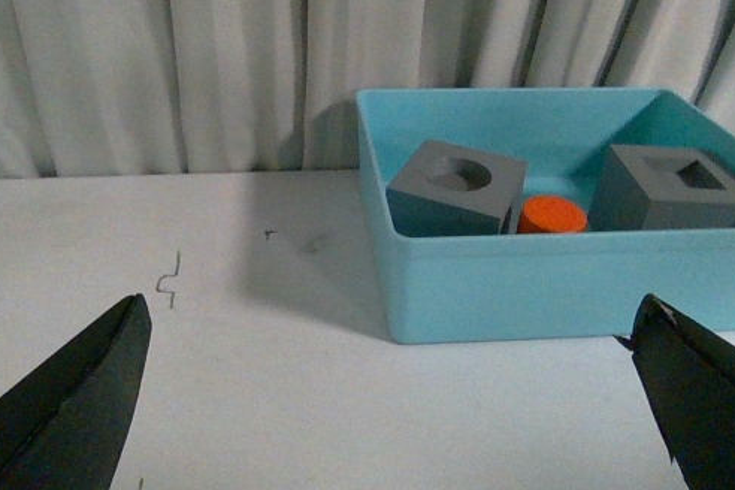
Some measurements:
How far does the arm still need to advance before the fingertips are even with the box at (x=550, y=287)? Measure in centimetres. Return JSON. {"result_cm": 23.3}
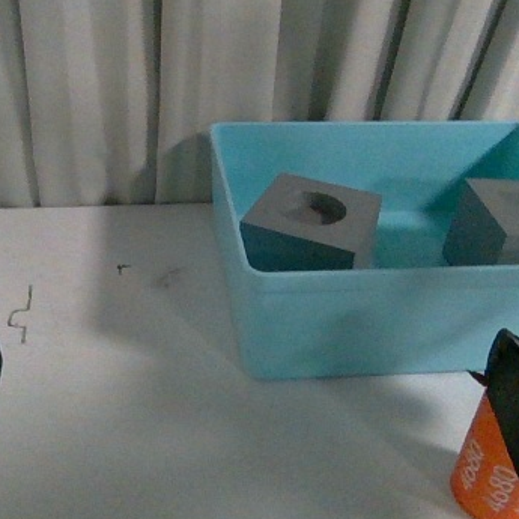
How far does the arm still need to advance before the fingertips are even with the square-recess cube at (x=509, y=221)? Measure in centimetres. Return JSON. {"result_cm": 31.7}
